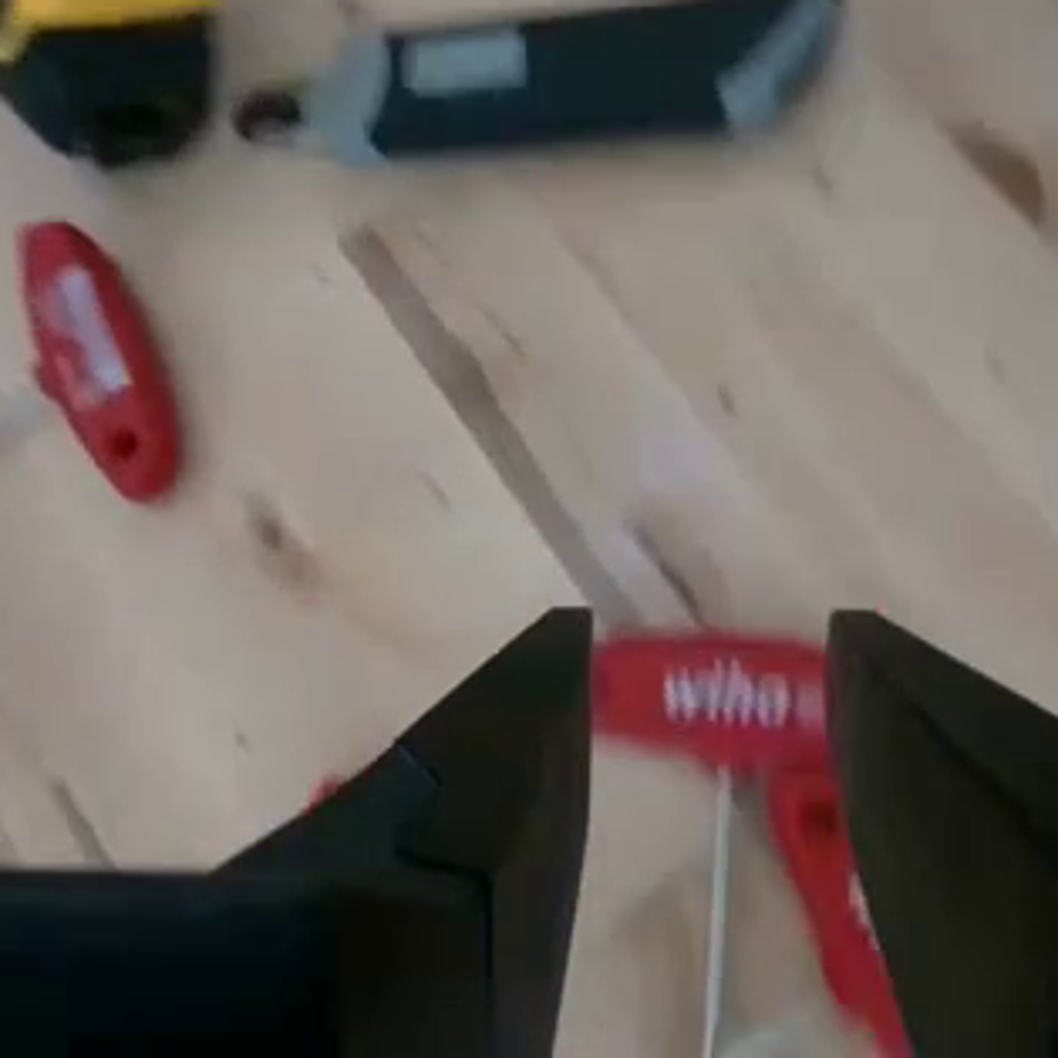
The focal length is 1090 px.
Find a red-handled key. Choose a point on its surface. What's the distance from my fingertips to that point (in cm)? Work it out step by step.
Where the fingertips would meet: at (716, 644), depth ~ 10.9 cm
Red-handled key: at (709, 699), depth ~ 21.4 cm
Forward = object depth - fingertip depth = 21.4 - 10.9 = 10.5 cm
Right of the fingertips ~ 0.9 cm
Down from the fingertips ~ 2.9 cm
Straight-line distance = sqrt(forward**2 + right**2 + down**2) = sqrt(10.5**2 + 0.9**2 + 2.9**2) = 10.9 cm
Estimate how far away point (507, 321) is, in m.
0.258
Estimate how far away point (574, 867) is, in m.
0.088
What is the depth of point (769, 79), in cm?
24.6
